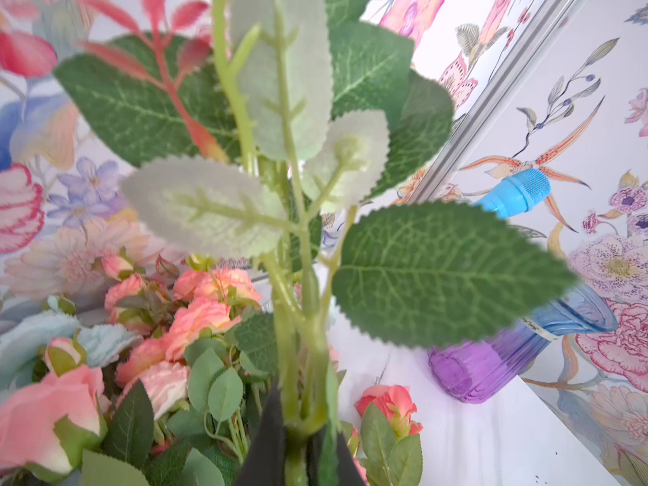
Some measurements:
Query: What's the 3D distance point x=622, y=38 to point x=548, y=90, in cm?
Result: 9.2cm
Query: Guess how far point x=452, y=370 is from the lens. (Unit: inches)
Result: 17.6in
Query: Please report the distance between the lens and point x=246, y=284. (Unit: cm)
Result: 31.6cm
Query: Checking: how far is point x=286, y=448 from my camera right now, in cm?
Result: 6.8cm
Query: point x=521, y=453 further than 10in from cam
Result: yes
